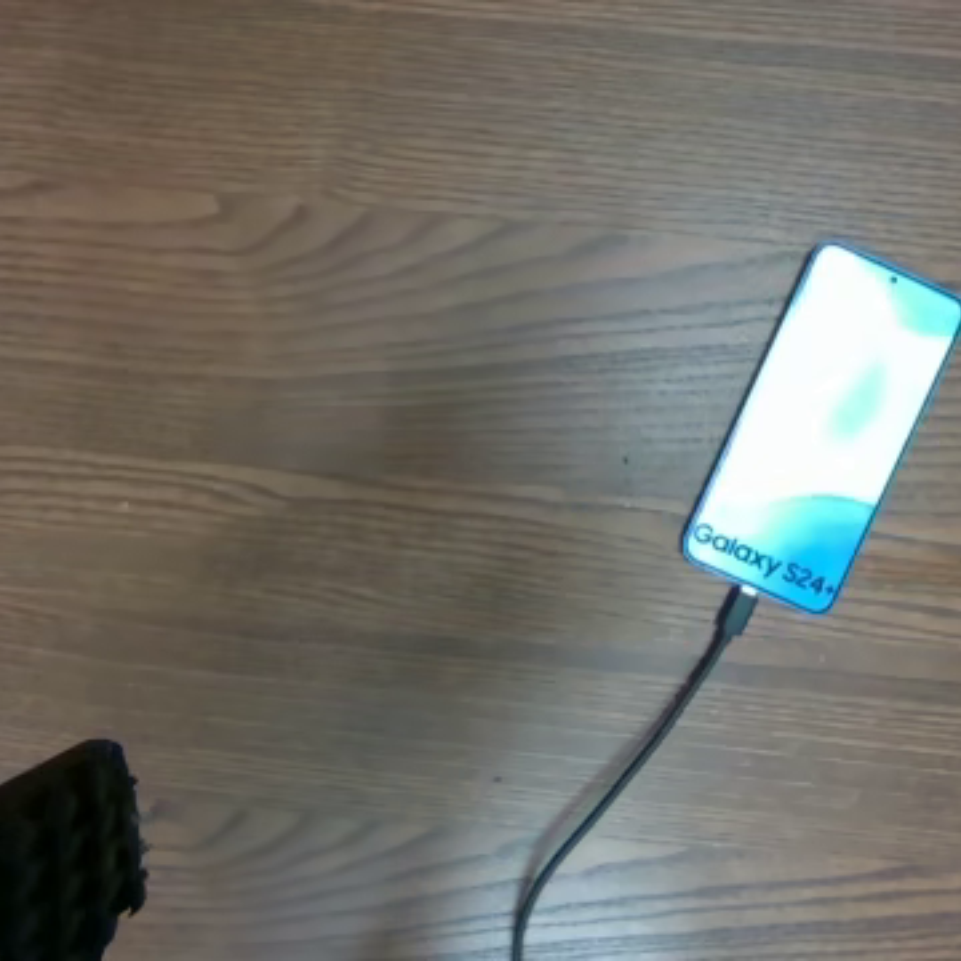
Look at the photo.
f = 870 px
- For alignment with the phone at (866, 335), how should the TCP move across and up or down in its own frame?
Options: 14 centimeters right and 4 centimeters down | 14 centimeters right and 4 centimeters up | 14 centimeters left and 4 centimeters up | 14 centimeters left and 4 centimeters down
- 14 centimeters right and 4 centimeters down
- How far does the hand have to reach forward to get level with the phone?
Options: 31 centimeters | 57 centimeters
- 31 centimeters
